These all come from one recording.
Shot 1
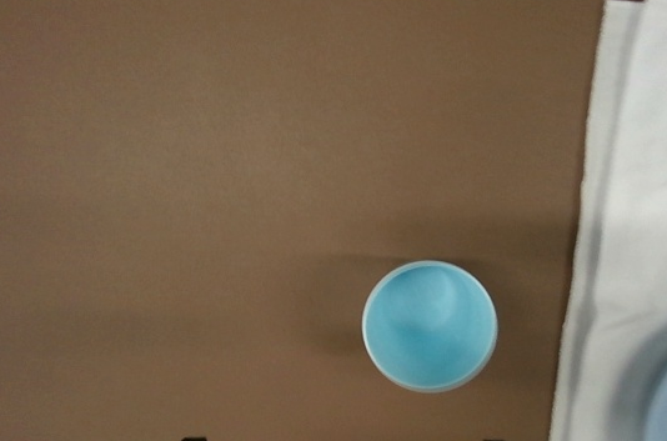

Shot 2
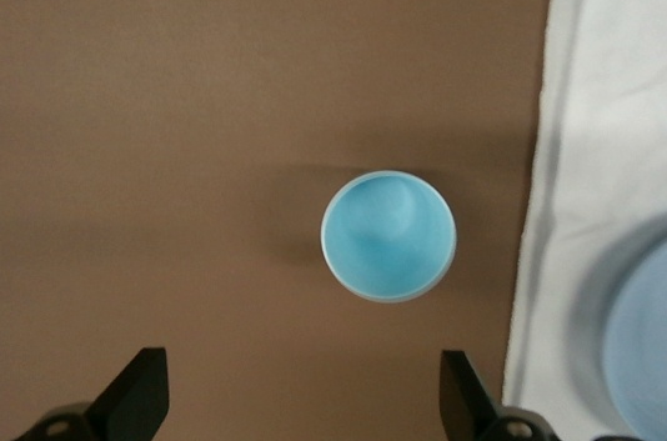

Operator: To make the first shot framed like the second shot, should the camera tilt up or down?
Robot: Down.
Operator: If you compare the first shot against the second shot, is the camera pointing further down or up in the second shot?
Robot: Down.
